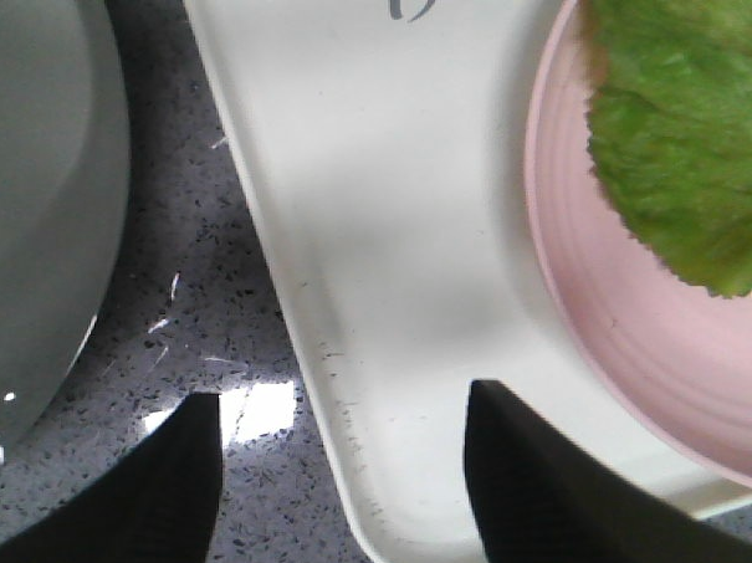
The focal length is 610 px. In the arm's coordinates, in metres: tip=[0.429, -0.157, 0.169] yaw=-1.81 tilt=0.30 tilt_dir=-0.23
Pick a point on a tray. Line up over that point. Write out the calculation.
Tray: at (374, 118)
Going straight down, the gripper lands at: (335, 341)
Error right in the picture ~ 0.013 m
Error up in the picture ~ 0.075 m
Picture right, in the arm's axes = (cos(yaw), sin(yaw)) = (cos(-1.81), sin(-1.81)) = (-0.237, -0.972)
Picture up, in the arm's axes = (-sin(yaw), cos(yaw)) = (0.972, -0.237)
Move = error right * picture right + error up * picture up = 0.013 * (-0.237, -0.972) + 0.075 * (0.972, -0.237) = (0.070, -0.030) m
New position = tip + move = (0.429, -0.157) + (0.070, -0.030) = (0.499, -0.187) m
Distance to move = sqrt(0.070**2 + (-0.030)**2) = 0.076 m
Lined up to begin with (within 0.02 m)? 0.076 >= 0.02, so no
